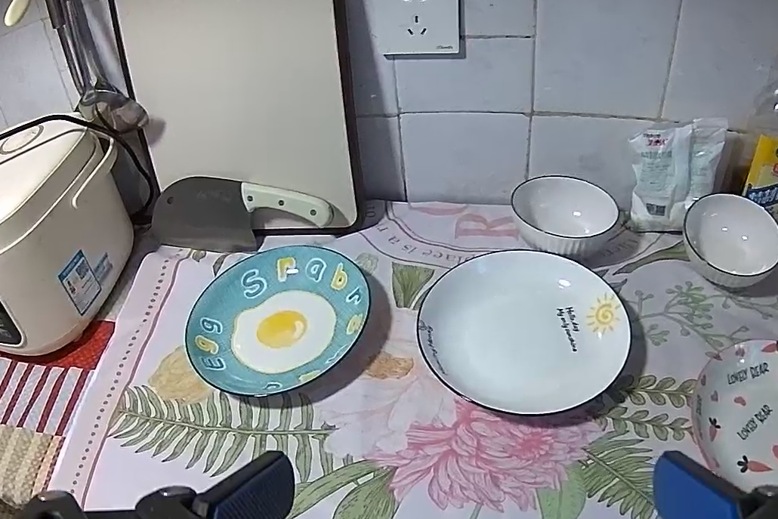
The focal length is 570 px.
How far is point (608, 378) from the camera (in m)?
0.48
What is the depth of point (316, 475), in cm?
45.9
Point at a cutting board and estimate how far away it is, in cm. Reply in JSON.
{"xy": [230, 30], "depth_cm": 49.5}
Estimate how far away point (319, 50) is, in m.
0.51
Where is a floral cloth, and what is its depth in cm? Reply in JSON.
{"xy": [431, 498], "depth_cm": 44.6}
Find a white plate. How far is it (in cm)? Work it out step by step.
Location: (520, 331)
Opposite edges: (418, 332), (629, 332)
Apparent size = 629 - 418 = 211 px
True size ~ 20.0 cm
Depth = focal length * true size / apparent size = 570 * 20.0 / 211 = 54.0 cm
